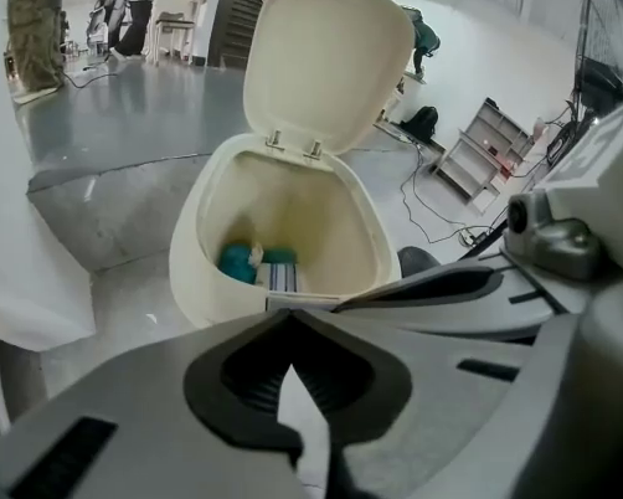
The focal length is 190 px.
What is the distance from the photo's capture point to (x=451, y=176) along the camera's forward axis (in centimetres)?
231.6

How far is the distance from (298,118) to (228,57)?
2388mm

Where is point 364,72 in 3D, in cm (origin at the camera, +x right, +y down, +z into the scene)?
(7.6, -22.4, 17.4)

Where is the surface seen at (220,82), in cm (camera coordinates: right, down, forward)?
(-55.5, -102.8, 78.6)

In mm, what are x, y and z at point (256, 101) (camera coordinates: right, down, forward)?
(-71, -197, 193)

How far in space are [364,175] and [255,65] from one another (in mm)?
845

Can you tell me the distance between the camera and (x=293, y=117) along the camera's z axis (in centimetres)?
22.5

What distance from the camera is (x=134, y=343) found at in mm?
320

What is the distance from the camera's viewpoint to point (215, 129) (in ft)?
1.337

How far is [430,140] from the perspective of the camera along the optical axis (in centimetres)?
233.0

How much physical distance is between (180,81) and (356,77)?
1.146 m

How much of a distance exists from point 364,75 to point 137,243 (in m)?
0.610

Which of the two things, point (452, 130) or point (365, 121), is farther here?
point (452, 130)

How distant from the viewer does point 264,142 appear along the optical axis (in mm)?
238

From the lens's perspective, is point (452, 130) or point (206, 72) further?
point (452, 130)

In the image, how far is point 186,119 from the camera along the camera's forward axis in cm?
39.1

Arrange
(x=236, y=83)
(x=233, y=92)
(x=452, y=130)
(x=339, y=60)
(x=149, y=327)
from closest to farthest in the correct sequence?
(x=339, y=60) → (x=149, y=327) → (x=233, y=92) → (x=236, y=83) → (x=452, y=130)

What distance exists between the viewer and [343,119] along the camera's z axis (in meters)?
0.231

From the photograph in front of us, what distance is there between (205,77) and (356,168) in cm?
119.1

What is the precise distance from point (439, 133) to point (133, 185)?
341.5 cm

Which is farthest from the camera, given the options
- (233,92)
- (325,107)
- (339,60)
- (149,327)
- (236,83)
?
(236,83)

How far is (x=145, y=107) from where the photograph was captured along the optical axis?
0.361 metres
